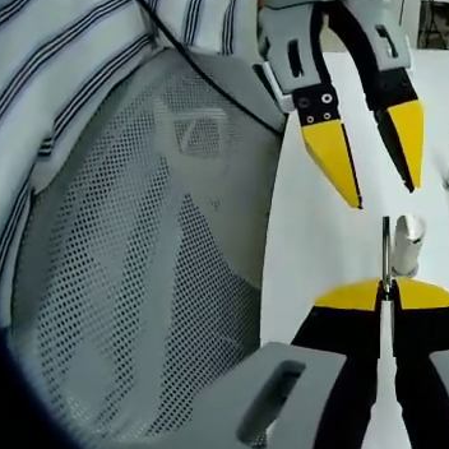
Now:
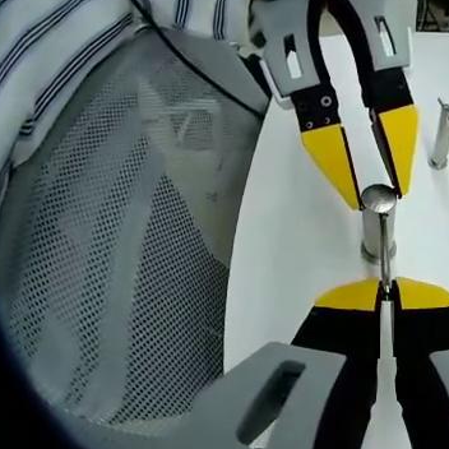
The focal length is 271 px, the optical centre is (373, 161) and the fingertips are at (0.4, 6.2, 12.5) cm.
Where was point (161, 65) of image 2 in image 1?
[185, 85]
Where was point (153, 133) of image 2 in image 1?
[178, 153]
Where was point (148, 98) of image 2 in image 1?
[172, 117]
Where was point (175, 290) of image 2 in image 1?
[200, 307]
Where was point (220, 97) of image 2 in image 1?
[241, 117]
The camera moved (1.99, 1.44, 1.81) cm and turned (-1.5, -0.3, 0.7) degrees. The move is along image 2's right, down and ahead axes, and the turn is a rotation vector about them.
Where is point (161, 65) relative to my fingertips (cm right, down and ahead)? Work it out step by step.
Match in image 1: (185, 85)
Lens distortion: too large to triangulate
Estimated depth: about 19.0 cm
Right of the camera: about -20.5 cm
Down from the camera: about -9.2 cm
Offset = (right, down, depth) - fingertips = (-20.5, -9.2, 19.0) - (0.4, 6.2, 12.5) = (-20.9, -15.4, 6.5) cm
Between the fingers? no
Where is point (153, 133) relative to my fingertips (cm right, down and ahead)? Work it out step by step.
Match in image 1: (178, 153)
Lens distortion: too large to triangulate
Estimated depth: about 17.8 cm
Right of the camera: about -19.2 cm
Down from the camera: about -2.4 cm
Offset = (right, down, depth) - fingertips = (-19.2, -2.4, 17.8) - (0.4, 6.2, 12.5) = (-19.6, -8.6, 5.3) cm
Between the fingers? no
